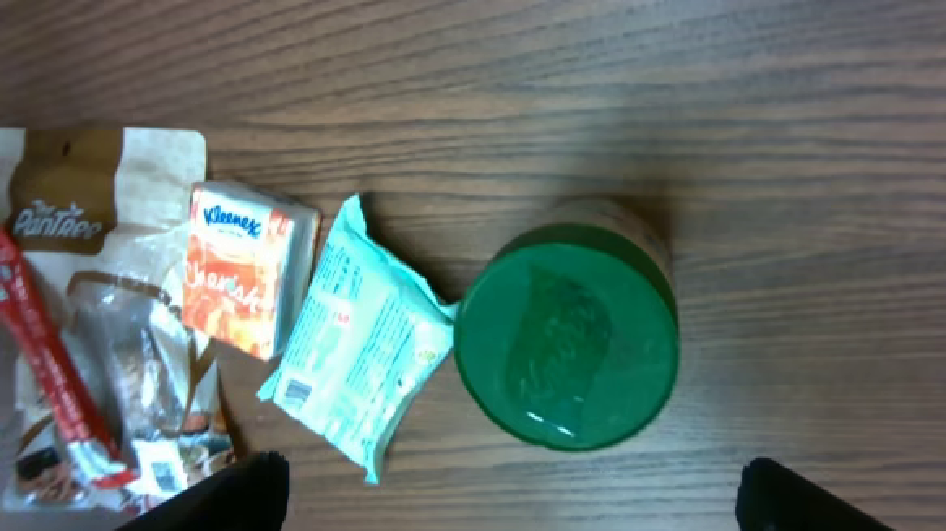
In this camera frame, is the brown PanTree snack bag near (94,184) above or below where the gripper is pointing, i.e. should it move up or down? Up.
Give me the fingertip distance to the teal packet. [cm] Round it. 16 centimetres.
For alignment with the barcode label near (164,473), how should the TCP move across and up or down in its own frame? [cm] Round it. Left: 20 centimetres; down: 14 centimetres.
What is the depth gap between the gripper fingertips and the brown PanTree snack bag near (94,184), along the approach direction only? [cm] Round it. 18 centimetres.
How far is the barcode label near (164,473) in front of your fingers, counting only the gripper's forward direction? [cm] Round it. 15 centimetres.
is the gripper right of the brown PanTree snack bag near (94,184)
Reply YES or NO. YES.
